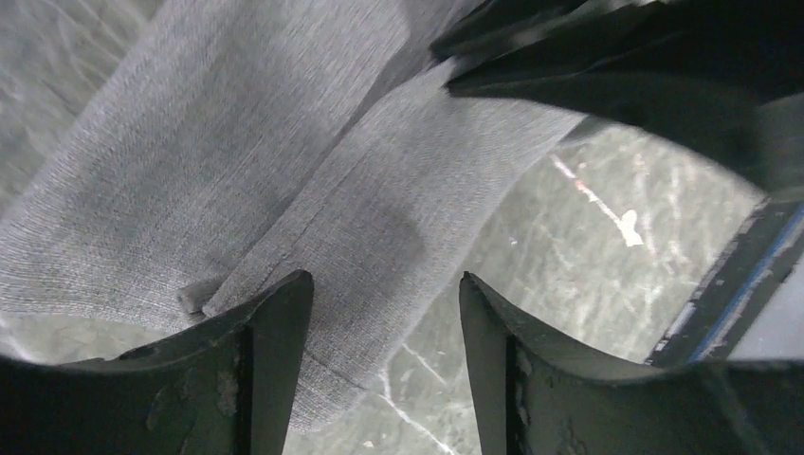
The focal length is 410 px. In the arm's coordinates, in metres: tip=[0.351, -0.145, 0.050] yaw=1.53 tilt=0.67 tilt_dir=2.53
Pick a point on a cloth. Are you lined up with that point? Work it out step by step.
Cloth: pixel (272, 152)
Where the gripper would land if lowered straight down: (369, 261)
Gap right in the image ~ -0.032 m
Gap up in the image ~ 0.043 m
Image right, in the arm's axes = (cos(yaw), sin(yaw)) = (cos(1.53), sin(1.53)) = (0.041, 0.999)
Image up, in the arm's axes = (-sin(yaw), cos(yaw)) = (-0.999, 0.041)
Move = gap right * image right + gap up * image up = -0.032 * (0.041, 0.999) + 0.043 * (-0.999, 0.041) = (-0.044, -0.030) m
New position = tip + move = (0.351, -0.145) + (-0.044, -0.030) = (0.307, -0.175) m
Length of the move = sqrt((-0.044)**2 + (-0.030)**2) = 0.053 m
Lined up (within 0.02 m)? 0.053 >= 0.02, so no
